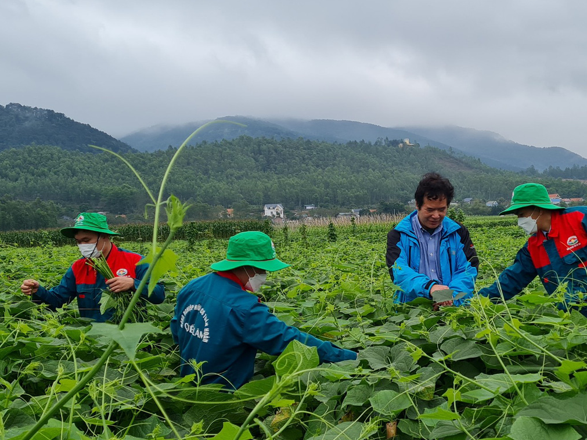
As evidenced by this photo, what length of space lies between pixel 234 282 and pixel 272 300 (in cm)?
178

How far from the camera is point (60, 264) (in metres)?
10.4

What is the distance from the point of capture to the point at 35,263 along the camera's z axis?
1033 cm

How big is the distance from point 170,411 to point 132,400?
191 millimetres

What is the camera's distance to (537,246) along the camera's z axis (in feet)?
16.1

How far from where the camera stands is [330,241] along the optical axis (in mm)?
28752

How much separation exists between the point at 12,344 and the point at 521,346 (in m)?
2.56

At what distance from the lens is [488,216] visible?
218 ft

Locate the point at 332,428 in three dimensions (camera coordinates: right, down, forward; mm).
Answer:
(133, 696, 2121)

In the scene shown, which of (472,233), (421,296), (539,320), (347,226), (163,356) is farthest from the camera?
(347,226)

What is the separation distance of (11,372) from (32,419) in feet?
4.45

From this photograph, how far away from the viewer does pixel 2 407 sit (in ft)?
6.93

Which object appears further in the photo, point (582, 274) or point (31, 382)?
point (582, 274)

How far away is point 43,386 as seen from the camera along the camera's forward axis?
3384 mm

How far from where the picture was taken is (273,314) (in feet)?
11.4

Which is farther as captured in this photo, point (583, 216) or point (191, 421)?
point (583, 216)

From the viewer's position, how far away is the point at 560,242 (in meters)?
4.74

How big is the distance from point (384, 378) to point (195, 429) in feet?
2.76

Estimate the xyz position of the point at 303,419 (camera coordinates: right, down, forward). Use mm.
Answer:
(46, 784, 2511)

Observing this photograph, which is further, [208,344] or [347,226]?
[347,226]

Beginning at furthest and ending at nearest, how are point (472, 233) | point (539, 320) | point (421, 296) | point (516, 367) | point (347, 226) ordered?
point (347, 226)
point (472, 233)
point (421, 296)
point (539, 320)
point (516, 367)

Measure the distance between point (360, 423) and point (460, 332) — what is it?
636mm

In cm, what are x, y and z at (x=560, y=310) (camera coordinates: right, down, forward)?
(132, 45, 302)
